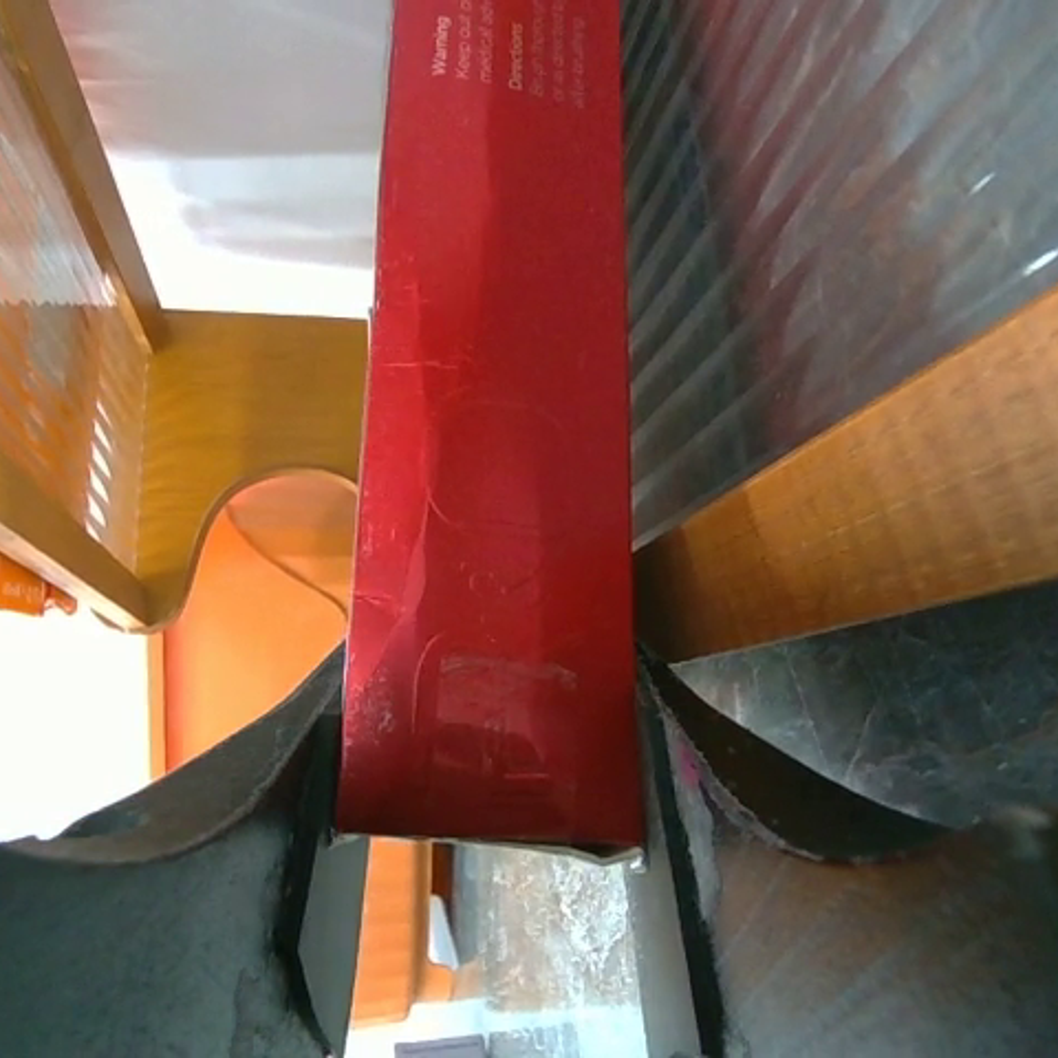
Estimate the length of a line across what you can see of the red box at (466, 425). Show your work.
Actual span ≈ 3.6 cm
Endpoints: (366, 425), (627, 425)
Apparent span = 627 - 366 = 261 px
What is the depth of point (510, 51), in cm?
13.4
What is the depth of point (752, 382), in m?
0.153
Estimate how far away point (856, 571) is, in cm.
9.0
